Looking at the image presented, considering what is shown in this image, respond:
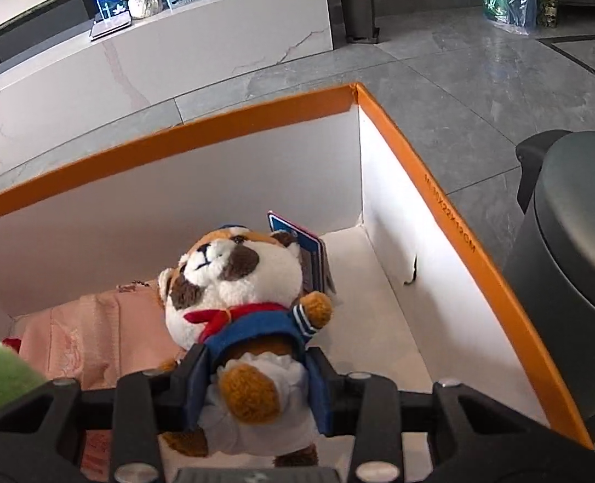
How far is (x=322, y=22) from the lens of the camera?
53.49 inches

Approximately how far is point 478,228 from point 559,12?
74.42 inches

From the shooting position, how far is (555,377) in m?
0.098

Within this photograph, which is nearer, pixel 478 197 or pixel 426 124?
pixel 478 197

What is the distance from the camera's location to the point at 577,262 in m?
0.287

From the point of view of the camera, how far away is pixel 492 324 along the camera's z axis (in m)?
0.131

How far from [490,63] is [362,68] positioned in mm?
502

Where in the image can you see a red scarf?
(250,312)

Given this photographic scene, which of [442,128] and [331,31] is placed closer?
[442,128]

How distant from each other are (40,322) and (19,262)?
4.6 centimetres

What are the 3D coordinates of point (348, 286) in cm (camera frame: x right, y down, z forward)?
(3.3, 2.9, 26.2)

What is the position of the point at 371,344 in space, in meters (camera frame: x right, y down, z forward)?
(0.044, 0.060, 0.234)

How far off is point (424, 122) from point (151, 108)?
91.1cm

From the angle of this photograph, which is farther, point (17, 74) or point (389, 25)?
point (389, 25)

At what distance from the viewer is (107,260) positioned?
10.04 inches

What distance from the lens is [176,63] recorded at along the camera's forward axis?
4.140 ft

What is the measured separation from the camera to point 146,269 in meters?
0.271

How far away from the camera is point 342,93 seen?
0.214m
